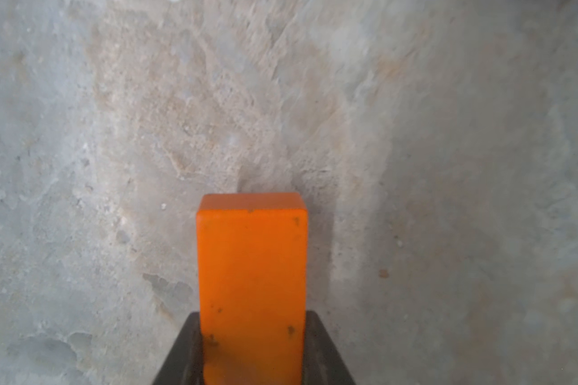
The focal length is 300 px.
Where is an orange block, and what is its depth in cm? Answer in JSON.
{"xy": [252, 227], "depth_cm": 7.9}
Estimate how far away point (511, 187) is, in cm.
11.0
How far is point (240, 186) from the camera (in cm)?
10.9
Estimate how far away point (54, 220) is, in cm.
11.1
